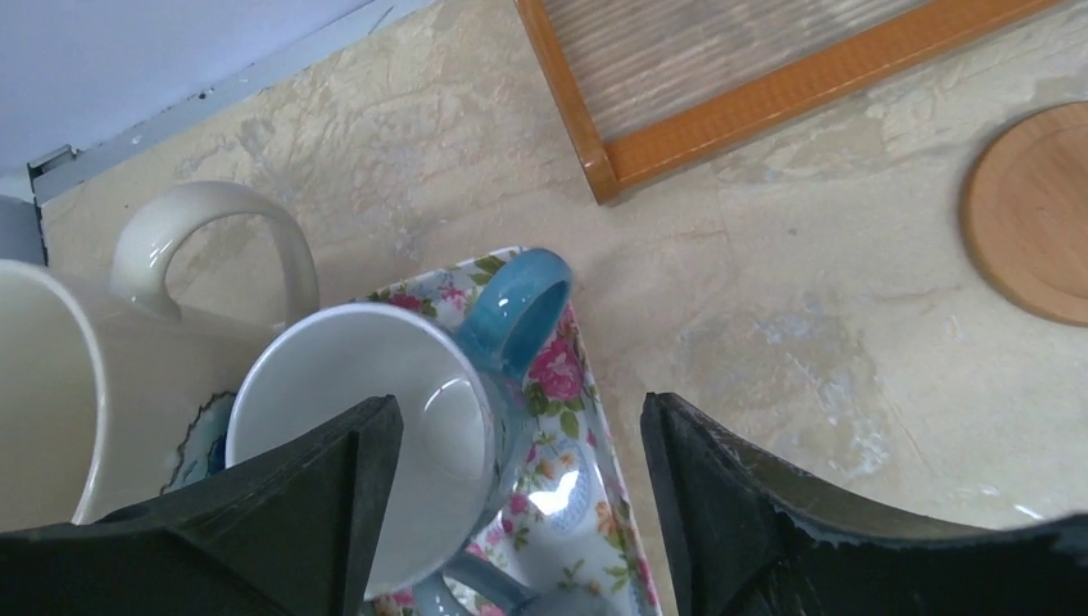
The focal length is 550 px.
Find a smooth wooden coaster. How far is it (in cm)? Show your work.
Pixel: (1025, 195)
Edge pixels: (1024, 121), (1024, 308)
Size in the image = 308 − 121 = 187 px
True size ≈ 7.5 cm
Depth = focal length × true size / size in the image = 550 × 7.5 / 187 = 22.1 cm
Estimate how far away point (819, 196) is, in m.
0.237
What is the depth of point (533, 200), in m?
0.265
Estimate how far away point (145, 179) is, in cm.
31.9
